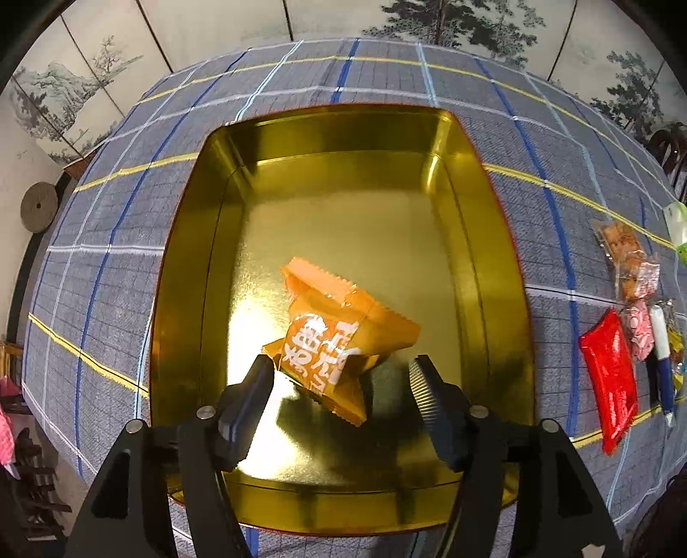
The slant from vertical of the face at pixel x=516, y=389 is 1 deg.
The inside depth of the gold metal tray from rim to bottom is 4.6 cm.
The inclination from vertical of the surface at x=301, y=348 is 67 deg.
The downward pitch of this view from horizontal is 69 deg.
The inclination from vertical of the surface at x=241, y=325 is 89 deg.
